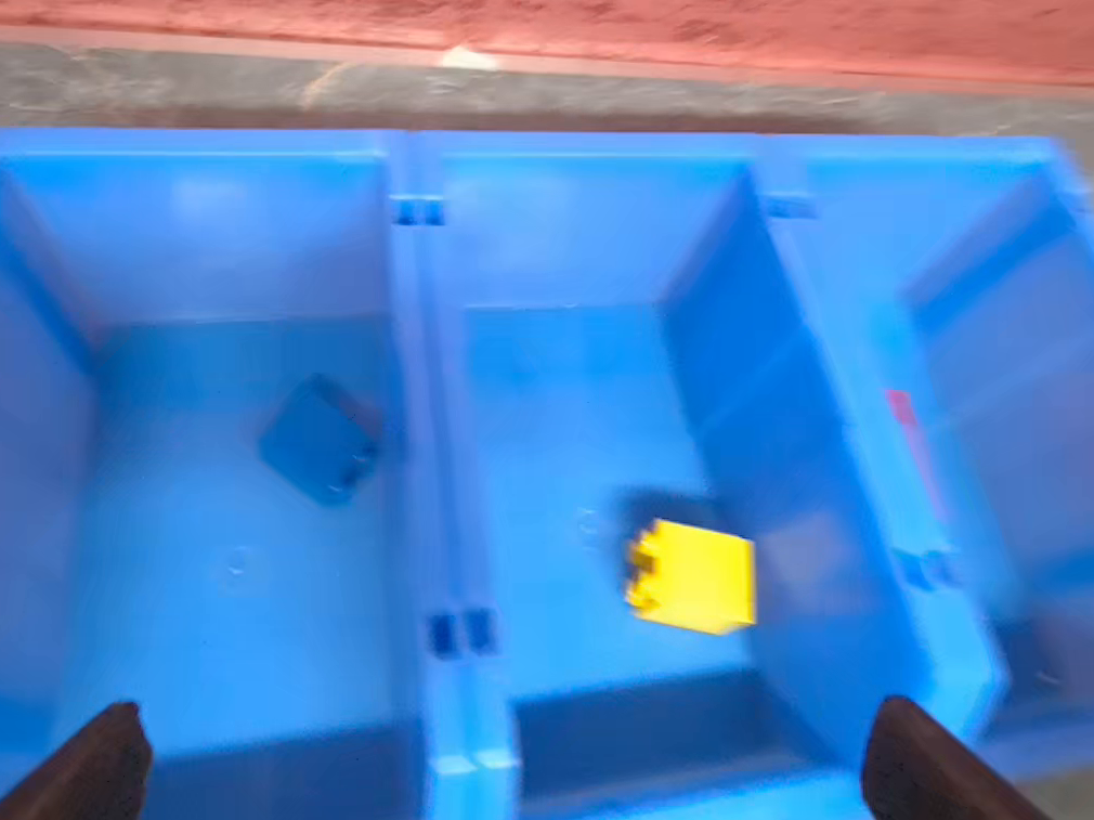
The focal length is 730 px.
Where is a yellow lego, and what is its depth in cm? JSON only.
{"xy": [689, 565], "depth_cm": 30.1}
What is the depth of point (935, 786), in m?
0.080
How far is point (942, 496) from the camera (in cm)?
37.4
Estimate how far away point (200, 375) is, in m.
0.336
